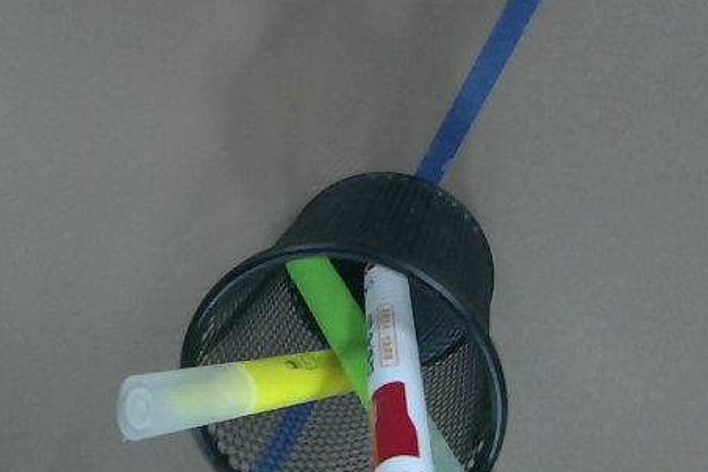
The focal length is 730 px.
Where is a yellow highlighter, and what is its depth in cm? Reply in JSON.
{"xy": [194, 396], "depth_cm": 18.4}
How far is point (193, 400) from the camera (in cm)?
18.3
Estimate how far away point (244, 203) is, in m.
0.290
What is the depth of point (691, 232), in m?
0.261
